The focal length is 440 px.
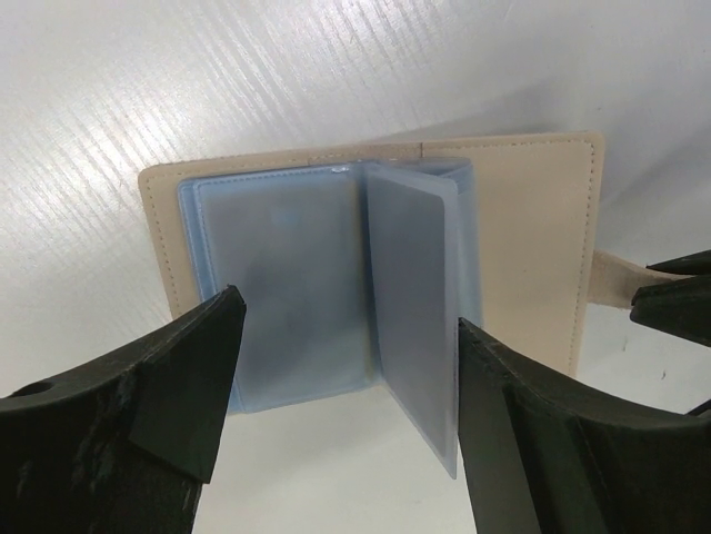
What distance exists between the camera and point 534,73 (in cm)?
16.3

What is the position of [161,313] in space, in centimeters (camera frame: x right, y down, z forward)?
(-7.6, 1.6, 16.6)

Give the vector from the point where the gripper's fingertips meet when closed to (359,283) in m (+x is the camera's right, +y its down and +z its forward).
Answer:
(0.007, -0.015, 0.016)

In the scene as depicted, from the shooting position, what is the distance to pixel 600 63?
0.545ft

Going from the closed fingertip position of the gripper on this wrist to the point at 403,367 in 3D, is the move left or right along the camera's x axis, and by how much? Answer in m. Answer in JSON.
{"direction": "right", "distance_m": 0.023}

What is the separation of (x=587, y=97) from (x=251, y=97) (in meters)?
0.129

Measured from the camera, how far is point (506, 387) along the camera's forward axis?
88mm

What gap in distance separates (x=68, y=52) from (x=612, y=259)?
0.220m

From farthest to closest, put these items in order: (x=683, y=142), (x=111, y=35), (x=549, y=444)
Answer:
(x=683, y=142), (x=111, y=35), (x=549, y=444)

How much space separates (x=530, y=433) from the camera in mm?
76

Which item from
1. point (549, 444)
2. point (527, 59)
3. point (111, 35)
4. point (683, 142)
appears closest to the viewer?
point (549, 444)

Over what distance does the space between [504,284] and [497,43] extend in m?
0.087

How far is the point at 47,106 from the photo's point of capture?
0.137 metres

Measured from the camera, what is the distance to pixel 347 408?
0.650 feet

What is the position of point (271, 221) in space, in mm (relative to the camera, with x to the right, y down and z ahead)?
(-30, -18, 153)

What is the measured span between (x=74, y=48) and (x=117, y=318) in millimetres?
92

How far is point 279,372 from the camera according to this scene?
171 millimetres

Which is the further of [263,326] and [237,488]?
[237,488]

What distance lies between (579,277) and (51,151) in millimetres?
186

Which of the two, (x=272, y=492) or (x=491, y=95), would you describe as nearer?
(x=491, y=95)

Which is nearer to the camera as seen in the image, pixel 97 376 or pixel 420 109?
pixel 97 376

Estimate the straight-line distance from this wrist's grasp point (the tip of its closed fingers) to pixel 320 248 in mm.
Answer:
30

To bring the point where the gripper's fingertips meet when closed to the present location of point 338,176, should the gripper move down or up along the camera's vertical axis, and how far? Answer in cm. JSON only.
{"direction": "up", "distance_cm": 5.2}

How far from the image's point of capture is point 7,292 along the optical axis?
0.504ft

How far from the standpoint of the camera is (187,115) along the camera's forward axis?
5.73 inches

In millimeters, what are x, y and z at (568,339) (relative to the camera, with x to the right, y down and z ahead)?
(81, 26, 168)

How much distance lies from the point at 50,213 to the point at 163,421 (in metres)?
0.099
